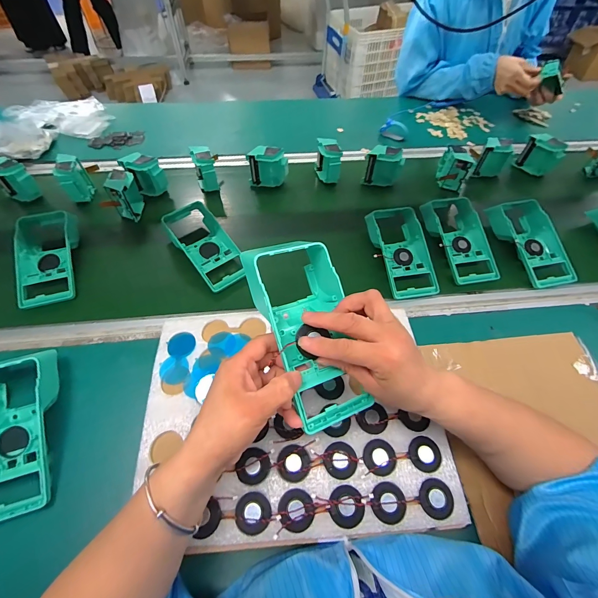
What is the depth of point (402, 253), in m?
0.538
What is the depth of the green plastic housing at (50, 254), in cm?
54.1
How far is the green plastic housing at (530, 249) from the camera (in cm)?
57.6
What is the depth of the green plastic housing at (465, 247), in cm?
57.7
